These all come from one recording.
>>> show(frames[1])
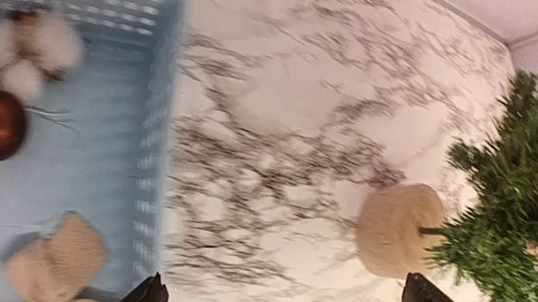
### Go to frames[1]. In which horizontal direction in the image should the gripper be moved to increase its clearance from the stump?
left

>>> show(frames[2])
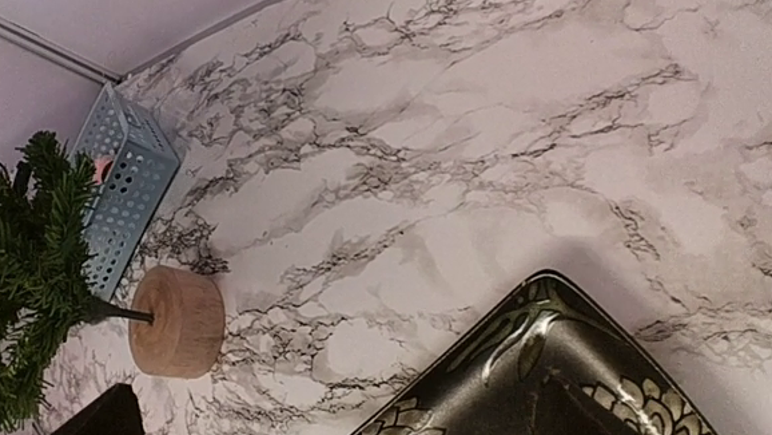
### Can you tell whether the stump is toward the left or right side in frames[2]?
left

